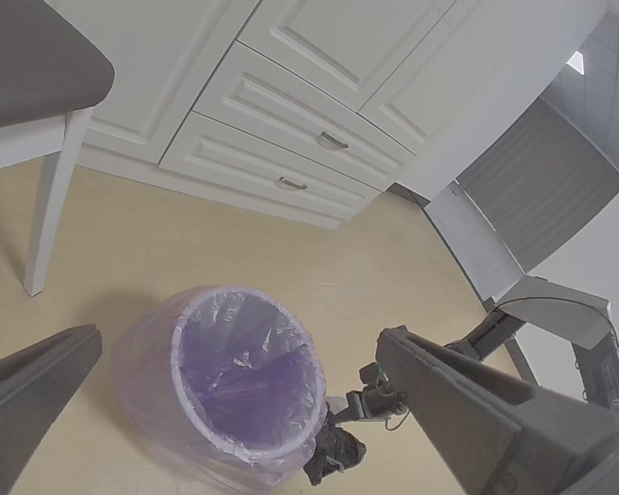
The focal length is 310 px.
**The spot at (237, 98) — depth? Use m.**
approximately 0.60 metres

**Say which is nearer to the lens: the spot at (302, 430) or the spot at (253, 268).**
the spot at (302, 430)

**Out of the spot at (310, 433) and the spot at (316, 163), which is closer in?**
the spot at (310, 433)

